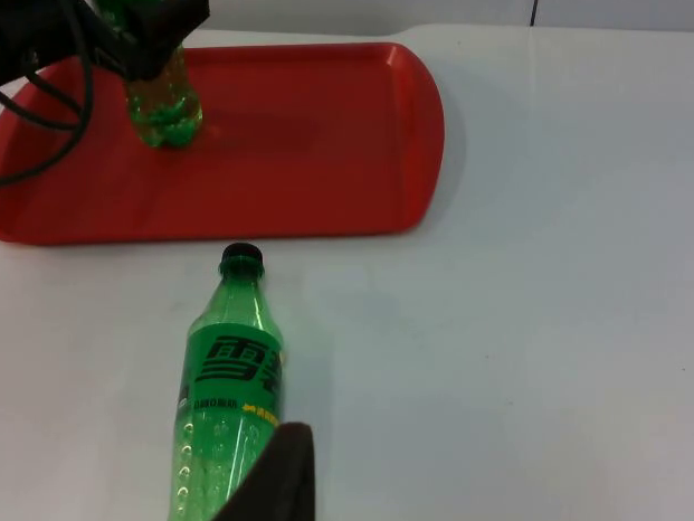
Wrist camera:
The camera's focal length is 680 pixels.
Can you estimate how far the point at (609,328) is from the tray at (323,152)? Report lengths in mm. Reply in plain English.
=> About 280 mm.
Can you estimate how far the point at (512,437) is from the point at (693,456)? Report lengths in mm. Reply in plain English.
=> About 104 mm.
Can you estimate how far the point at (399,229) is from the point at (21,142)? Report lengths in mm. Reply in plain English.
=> About 340 mm.
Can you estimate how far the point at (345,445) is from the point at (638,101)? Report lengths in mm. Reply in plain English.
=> About 434 mm.
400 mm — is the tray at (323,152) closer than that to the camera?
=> no
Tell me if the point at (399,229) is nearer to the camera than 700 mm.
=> yes
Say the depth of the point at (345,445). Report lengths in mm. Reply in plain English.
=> Maybe 415 mm.
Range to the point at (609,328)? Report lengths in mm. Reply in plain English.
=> Looks like 466 mm.
